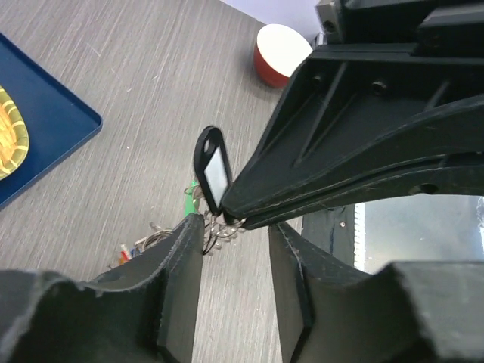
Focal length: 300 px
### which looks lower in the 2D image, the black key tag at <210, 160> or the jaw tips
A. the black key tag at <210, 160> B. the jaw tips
B

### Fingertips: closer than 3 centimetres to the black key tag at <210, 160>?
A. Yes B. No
B

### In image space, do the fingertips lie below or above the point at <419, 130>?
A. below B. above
A

